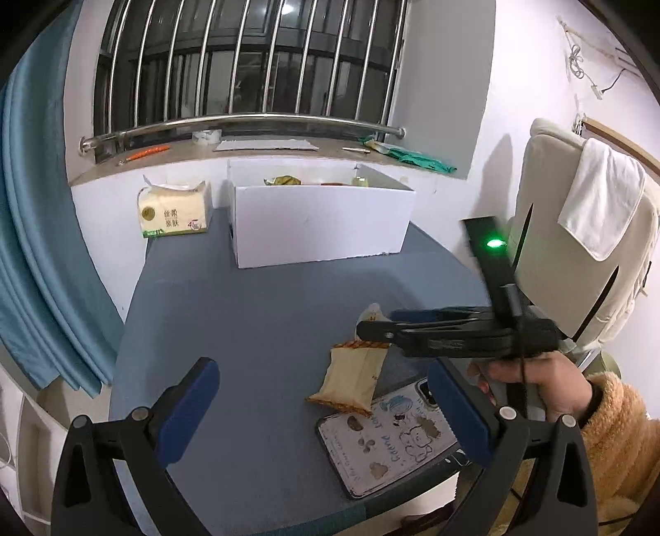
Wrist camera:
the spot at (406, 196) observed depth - 0.373 metres
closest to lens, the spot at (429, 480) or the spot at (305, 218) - the spot at (429, 480)
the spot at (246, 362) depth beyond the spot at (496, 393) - 0.066 metres
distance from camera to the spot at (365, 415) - 0.184 metres
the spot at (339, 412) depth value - 0.198 metres
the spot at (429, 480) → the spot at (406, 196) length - 0.378 metres
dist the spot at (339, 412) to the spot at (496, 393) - 0.137 metres
